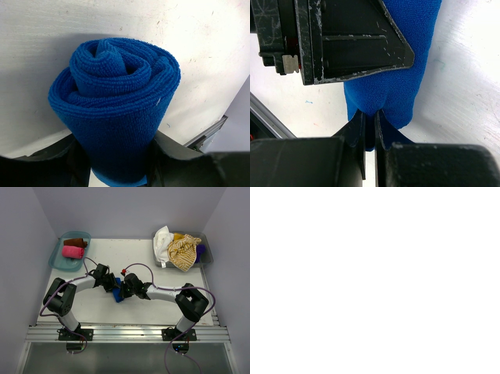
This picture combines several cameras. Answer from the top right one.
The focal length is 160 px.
Prompt: sideways offset the blue towel seen at (420, 39) vs gripper
[meters]
Response: Right by 0.041m.

Prompt: What's the forward offset of the blue towel seen at (420, 39) from the fingertips along the tool axis? [meters]
Response: About 0.034m.

